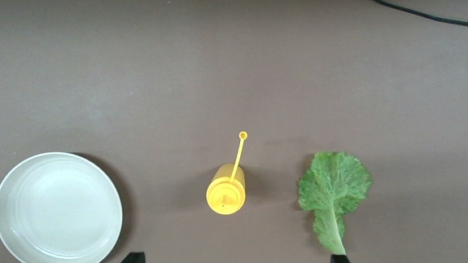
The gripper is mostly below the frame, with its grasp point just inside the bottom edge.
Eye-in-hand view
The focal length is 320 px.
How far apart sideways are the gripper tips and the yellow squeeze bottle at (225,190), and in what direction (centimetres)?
Probably 3.0 cm left.
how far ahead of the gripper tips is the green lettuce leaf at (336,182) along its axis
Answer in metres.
0.348 m.
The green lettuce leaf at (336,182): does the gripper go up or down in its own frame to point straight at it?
You'd move down.
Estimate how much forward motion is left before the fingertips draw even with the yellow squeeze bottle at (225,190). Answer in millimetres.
210 mm from the fingertips.
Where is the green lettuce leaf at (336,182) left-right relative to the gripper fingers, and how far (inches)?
Something like 5.4 in right.
